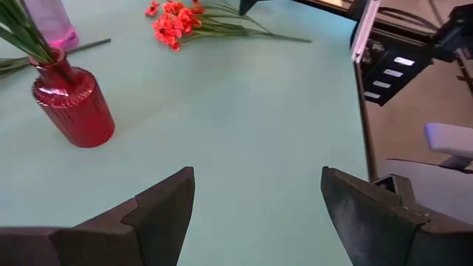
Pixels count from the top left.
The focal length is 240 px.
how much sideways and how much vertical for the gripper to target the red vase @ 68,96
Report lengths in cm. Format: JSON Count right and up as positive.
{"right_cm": -18.1, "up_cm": 1.1}
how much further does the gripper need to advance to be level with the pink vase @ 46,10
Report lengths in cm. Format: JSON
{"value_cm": 27.0}
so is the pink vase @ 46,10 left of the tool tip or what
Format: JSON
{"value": true}
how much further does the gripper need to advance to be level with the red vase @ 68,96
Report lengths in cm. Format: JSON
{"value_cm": 14.0}
